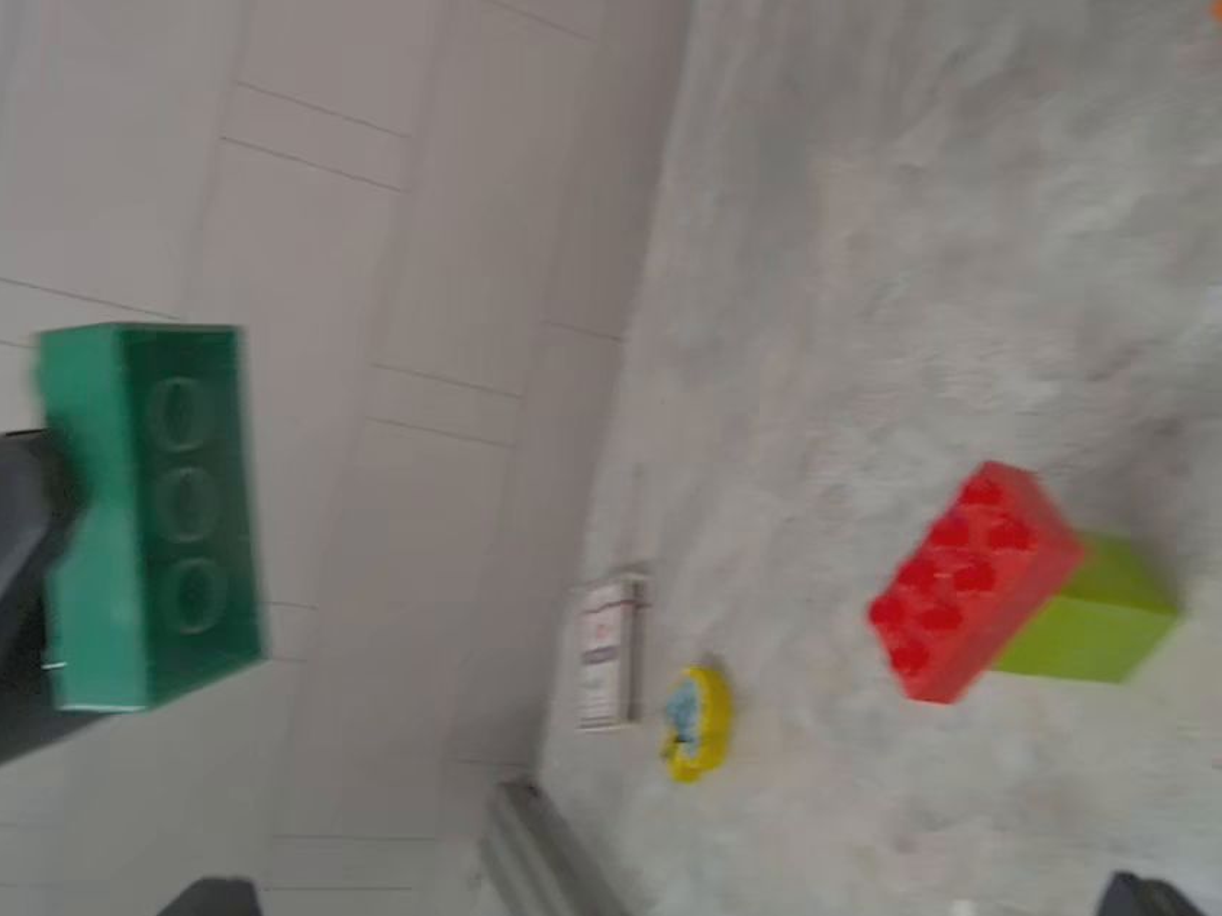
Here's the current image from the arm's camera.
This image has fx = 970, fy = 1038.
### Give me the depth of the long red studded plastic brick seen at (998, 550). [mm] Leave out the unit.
280

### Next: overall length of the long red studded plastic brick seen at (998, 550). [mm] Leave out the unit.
70

